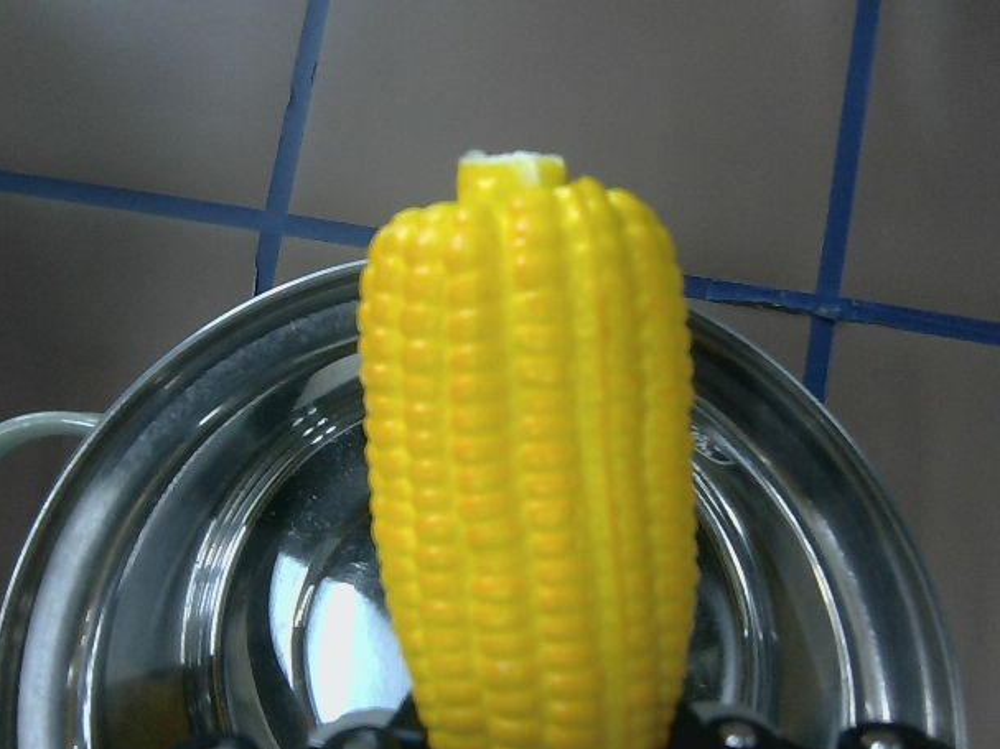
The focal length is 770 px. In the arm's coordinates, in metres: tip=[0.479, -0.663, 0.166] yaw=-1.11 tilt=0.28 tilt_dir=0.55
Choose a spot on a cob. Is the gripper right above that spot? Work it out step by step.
Cob: pixel (526, 374)
Going straight down, the gripper lands at: (533, 672)
Error right in the image: about -0.001 m
Error up in the image: about 0.053 m
Image right, in the arm's axes = (cos(yaw), sin(yaw)) = (cos(-1.11), sin(-1.11)) = (0.445, -0.896)
Image up, in the arm's axes = (-sin(yaw), cos(yaw)) = (0.896, 0.445)
Move = error right * image right + error up * image up = -0.001 * (0.445, -0.896) + 0.053 * (0.896, 0.445) = (0.047, 0.024) m
Goal = tip + move = (0.479, -0.663) + (0.047, 0.024) = (0.526, -0.639) m
Length of the move = sqrt(0.047^2 + 0.024^2) = 0.053 m
Lined up (within 0.02 m)? 0.053 >= 0.02, so no
